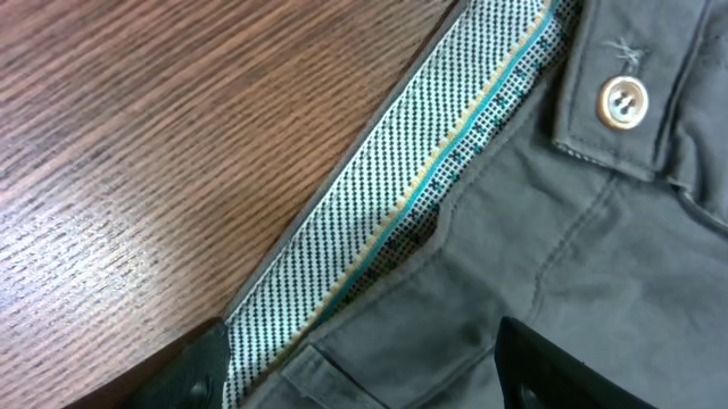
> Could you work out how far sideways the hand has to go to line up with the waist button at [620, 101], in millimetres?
76 to the right
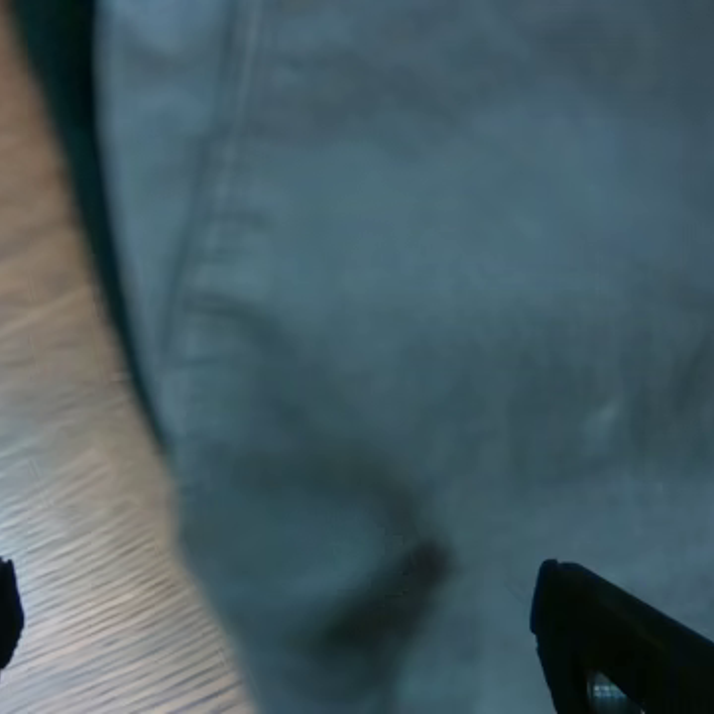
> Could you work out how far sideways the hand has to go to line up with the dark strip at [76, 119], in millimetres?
45 to the left
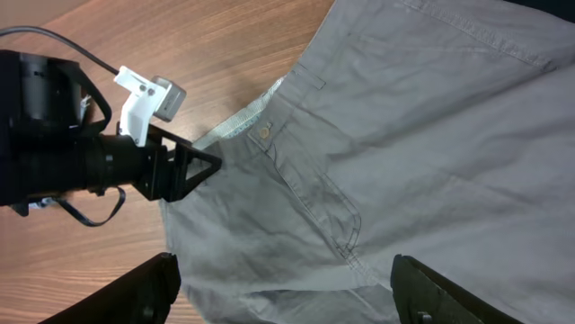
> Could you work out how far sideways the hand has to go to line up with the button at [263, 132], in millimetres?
30 to the left
